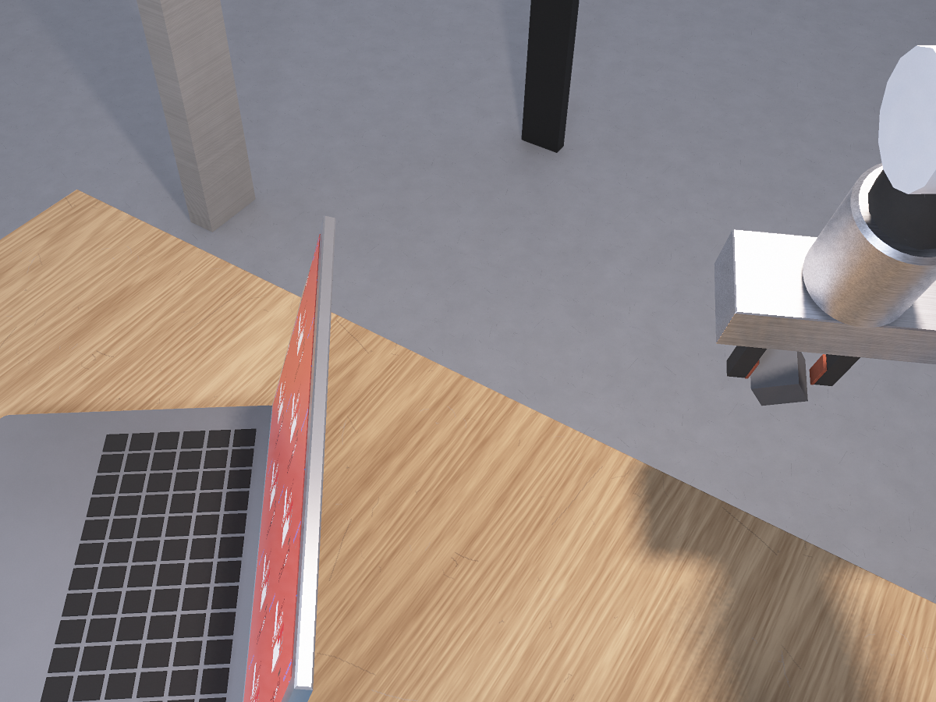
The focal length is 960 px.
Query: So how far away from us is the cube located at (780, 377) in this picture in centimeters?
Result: Around 65.6 cm.
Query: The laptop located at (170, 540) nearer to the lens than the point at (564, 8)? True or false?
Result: True.
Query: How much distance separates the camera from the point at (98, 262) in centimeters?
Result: Around 87.1 cm.
